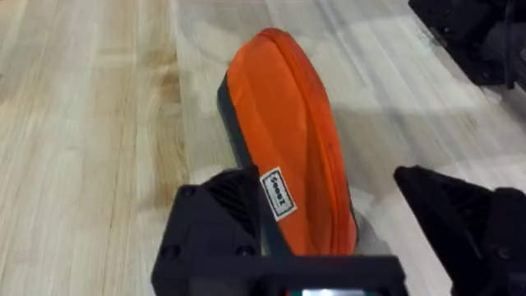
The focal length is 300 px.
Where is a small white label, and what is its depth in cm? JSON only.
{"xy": [273, 181], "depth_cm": 23.5}
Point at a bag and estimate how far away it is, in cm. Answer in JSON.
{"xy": [274, 108], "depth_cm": 24.4}
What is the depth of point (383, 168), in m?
0.308
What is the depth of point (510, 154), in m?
0.338
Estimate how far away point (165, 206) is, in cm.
25.9
